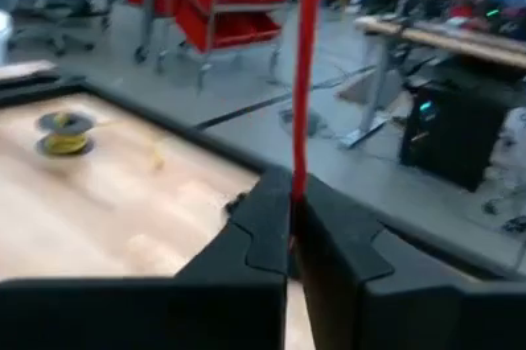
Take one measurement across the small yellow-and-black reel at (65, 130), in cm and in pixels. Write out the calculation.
Physical size ≈ 5.8 cm
Opposite edges: (65, 112), (65, 156)
Size in the image = 156 - 112 = 44 px
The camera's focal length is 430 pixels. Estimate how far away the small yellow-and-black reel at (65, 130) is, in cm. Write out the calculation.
Distance from the camera = focal length · physical size / size in the image = 430 · 5.8 / 44 = 56.7 cm
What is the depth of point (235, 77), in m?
3.595
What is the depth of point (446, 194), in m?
2.241
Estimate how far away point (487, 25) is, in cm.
262.8
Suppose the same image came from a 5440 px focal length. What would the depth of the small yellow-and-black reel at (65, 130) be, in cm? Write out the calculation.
Distance from the camera = focal length · physical size / size in the image = 5440 · 5.8 / 44 = 717.1 cm
